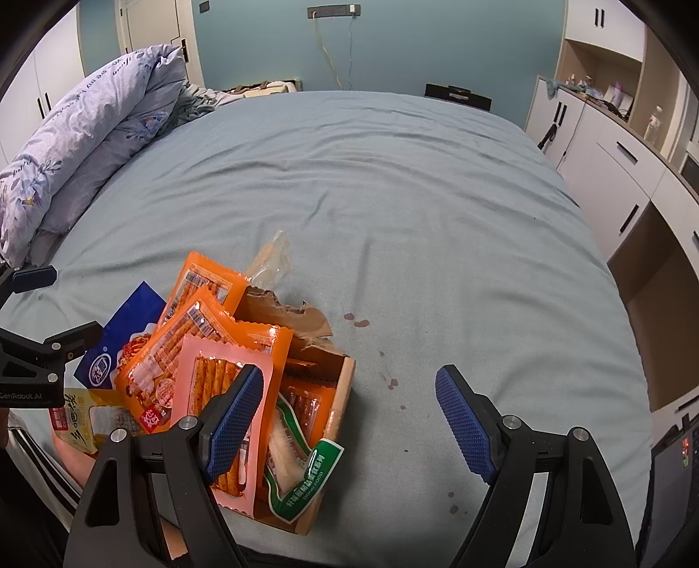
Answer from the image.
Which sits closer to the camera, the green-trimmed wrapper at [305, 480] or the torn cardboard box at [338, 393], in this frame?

green-trimmed wrapper

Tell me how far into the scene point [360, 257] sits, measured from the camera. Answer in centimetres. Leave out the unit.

30.9

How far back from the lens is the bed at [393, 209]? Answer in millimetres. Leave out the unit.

361

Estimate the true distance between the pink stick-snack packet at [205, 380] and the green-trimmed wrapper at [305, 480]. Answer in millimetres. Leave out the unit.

79

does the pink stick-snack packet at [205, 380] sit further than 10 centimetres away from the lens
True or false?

true

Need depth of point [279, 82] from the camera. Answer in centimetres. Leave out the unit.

133.5

